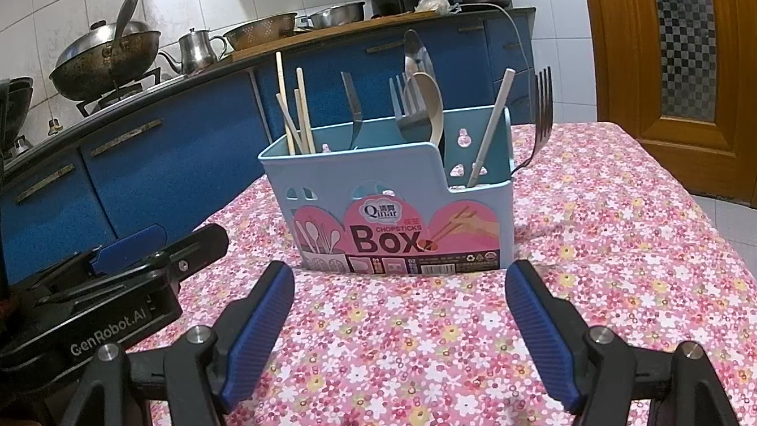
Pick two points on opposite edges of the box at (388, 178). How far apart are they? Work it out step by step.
True size ≈ 12.6 cm
Edge pixels: (382, 118), (398, 272)
Apparent size = √((398 - 382)² + (272 - 118)²) = 155 px
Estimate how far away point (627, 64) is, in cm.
113.4
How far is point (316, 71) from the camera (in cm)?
74.5
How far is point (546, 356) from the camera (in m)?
0.073
